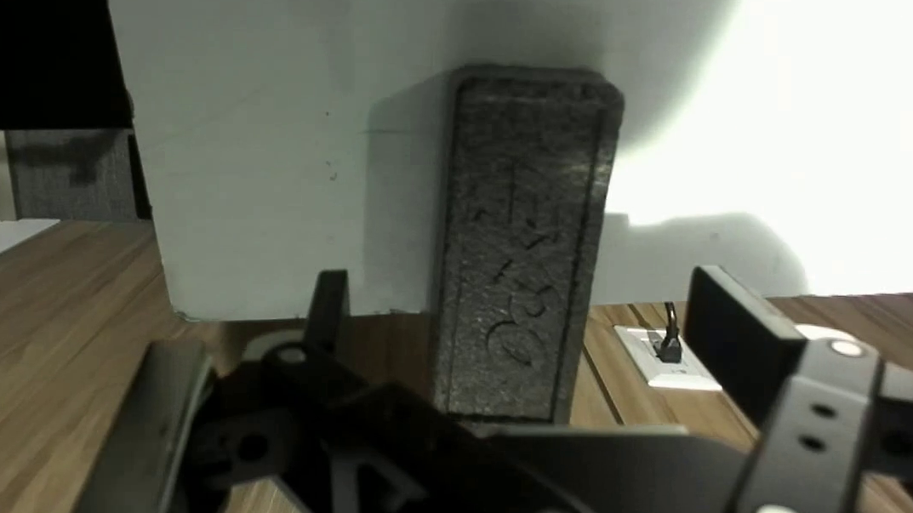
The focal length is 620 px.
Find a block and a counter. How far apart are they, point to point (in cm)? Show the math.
Block: pixel (525, 243), depth ≈ 19.8 cm
Counter: pixel (14, 317), depth ≈ 86.2 cm
Offset in the image plane ≈ 59.6 cm
Depth offset = 86.2 − 19.8 = 66.4 cm
Distance = √(offset in the image plane² + depth offset²) = √(59.6² + 66.4²) = 89.2 cm
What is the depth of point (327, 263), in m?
0.235
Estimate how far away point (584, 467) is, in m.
0.089
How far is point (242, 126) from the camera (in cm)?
22.1
